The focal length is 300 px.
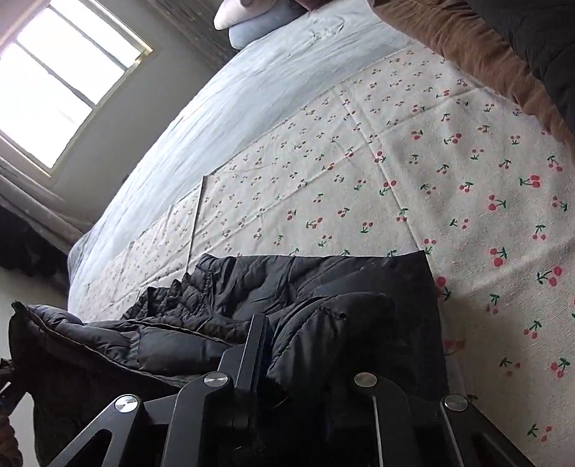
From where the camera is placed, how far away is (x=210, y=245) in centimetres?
39.5

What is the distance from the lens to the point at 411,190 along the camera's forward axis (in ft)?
0.76

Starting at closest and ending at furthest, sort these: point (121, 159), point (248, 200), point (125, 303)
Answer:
point (248, 200), point (125, 303), point (121, 159)

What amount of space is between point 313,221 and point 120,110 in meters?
2.48

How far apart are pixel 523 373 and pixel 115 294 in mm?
670

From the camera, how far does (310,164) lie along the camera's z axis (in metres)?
0.35

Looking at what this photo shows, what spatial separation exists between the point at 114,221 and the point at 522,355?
3.798 ft

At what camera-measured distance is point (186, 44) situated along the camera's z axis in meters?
2.14

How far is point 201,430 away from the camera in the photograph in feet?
0.18

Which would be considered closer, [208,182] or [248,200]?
[248,200]

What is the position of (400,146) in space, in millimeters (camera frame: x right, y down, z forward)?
(108, -84, 267)

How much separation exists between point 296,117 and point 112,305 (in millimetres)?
511

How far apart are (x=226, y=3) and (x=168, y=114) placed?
1.28 m

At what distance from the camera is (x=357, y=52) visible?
1.537 ft

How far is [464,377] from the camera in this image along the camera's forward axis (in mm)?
132

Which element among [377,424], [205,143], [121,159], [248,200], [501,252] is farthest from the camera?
[121,159]

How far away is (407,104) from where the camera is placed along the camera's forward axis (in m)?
0.30

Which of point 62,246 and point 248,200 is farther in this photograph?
point 62,246

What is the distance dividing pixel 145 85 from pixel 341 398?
8.849 ft

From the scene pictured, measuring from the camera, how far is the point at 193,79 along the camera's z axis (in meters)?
2.29

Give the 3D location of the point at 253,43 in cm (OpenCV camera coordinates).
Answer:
(-19.1, -104.9, 140.5)

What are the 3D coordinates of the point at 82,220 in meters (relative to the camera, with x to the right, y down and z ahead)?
(-1.601, -0.118, 1.952)
